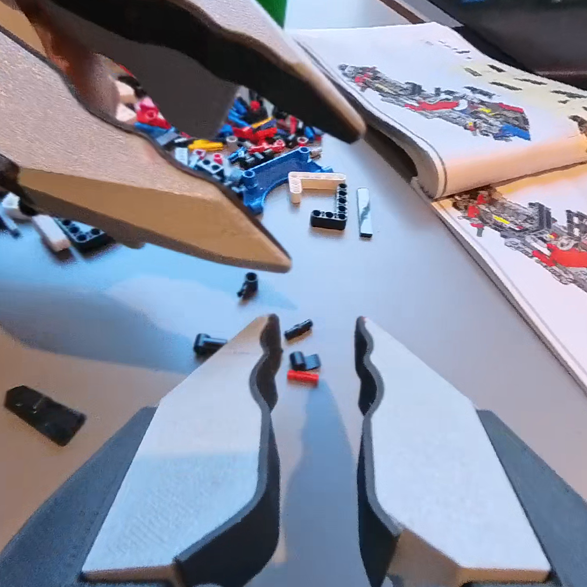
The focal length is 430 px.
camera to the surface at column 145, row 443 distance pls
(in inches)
3.3
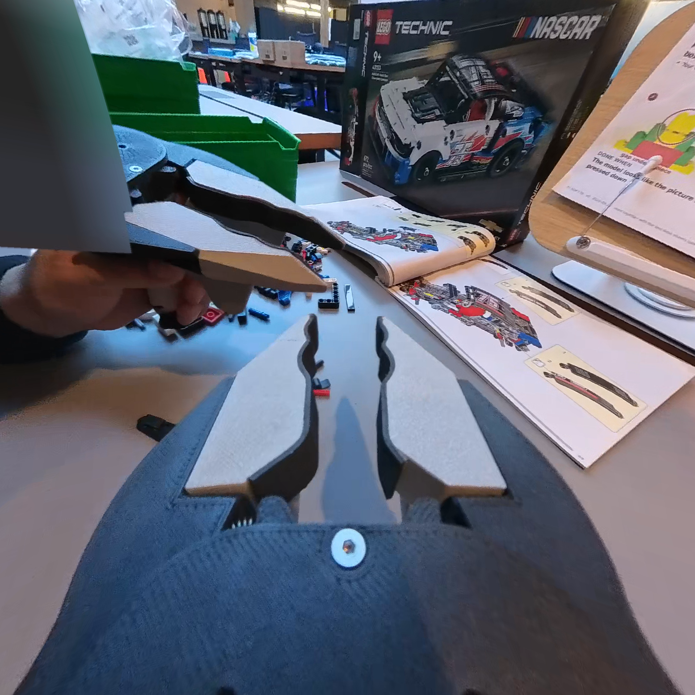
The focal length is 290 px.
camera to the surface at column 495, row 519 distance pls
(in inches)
2.3
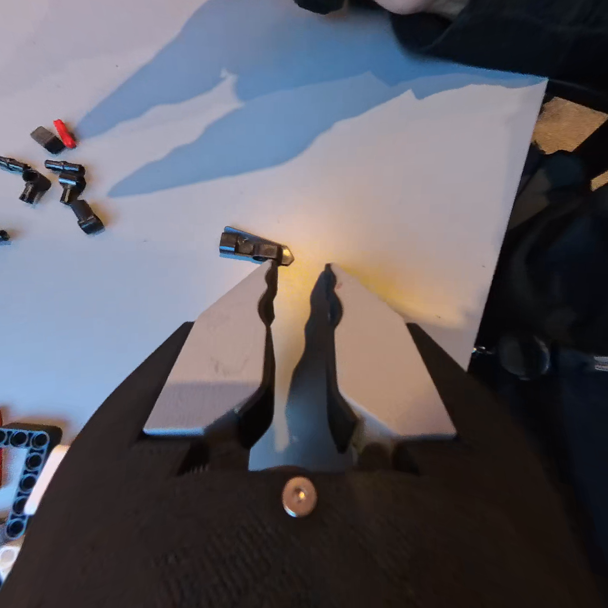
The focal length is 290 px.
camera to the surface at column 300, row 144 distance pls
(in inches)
6.5
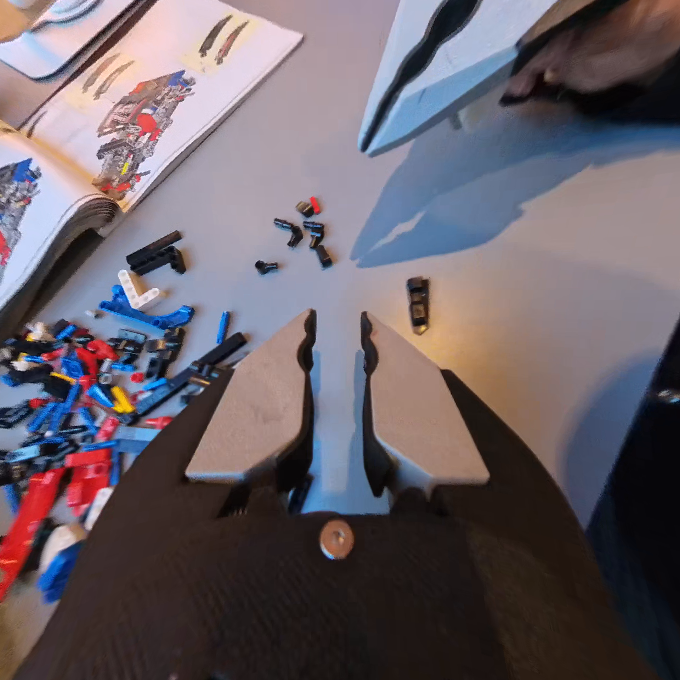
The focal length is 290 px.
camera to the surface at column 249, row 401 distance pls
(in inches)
3.2
